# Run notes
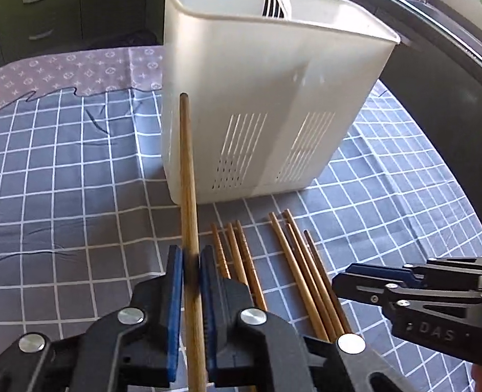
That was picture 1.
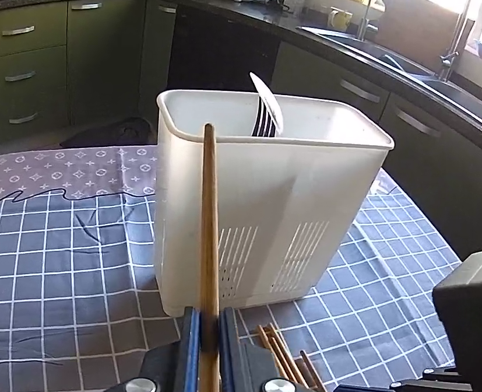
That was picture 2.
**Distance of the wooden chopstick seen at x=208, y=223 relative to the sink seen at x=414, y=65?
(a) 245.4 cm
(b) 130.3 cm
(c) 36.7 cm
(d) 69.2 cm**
(b) 130.3 cm

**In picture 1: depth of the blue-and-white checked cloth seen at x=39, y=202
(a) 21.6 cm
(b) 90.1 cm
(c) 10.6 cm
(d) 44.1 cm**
(a) 21.6 cm

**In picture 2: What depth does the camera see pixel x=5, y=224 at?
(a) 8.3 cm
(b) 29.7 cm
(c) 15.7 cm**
(b) 29.7 cm

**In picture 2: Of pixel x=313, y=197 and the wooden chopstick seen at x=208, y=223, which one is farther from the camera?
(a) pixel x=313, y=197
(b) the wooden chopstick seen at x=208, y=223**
(a) pixel x=313, y=197

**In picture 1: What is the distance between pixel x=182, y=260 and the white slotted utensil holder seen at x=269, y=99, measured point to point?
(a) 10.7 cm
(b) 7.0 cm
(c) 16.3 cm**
(a) 10.7 cm

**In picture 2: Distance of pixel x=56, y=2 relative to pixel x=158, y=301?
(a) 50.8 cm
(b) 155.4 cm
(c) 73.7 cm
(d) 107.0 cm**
(b) 155.4 cm

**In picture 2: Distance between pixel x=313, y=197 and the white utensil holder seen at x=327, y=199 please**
1.1 cm

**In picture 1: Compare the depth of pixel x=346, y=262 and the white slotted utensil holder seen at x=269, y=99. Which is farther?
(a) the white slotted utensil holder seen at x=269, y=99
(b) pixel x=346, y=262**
(b) pixel x=346, y=262

